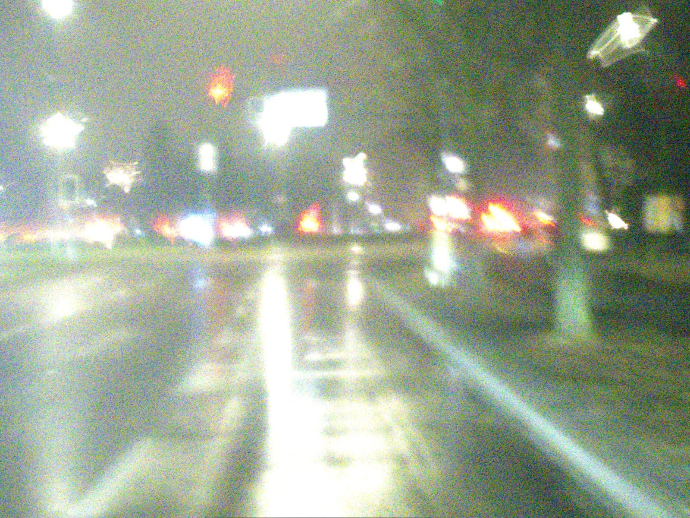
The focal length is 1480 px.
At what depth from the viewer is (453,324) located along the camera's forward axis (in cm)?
2297

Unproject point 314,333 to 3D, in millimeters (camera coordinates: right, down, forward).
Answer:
(-1121, 2725, 54379)

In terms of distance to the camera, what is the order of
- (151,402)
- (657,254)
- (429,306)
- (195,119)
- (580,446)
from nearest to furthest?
(580,446) → (151,402) → (429,306) → (657,254) → (195,119)

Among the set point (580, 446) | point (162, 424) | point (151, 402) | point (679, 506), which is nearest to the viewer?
point (679, 506)

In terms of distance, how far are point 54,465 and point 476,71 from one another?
19.2m

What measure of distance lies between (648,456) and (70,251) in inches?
1928

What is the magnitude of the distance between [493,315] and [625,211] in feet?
54.0

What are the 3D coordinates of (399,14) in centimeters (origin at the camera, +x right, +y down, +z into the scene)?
(107, -472, 2881)

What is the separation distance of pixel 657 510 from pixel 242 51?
46.6m

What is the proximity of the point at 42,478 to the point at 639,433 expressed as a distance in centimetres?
412

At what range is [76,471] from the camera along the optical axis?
9732 millimetres

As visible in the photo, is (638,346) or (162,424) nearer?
(162,424)

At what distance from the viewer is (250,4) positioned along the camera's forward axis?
53227 mm

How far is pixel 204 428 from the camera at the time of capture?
11845mm

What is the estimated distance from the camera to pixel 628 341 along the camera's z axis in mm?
19334

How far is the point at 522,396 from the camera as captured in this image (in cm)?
1338

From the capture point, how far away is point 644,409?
40.0ft

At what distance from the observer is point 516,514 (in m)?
8.56

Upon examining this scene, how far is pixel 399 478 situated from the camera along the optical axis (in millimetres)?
9869

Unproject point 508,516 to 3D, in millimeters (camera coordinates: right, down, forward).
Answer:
(920, 1436, 8335)

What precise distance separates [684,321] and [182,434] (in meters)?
12.1

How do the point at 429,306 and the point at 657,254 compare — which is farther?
the point at 657,254
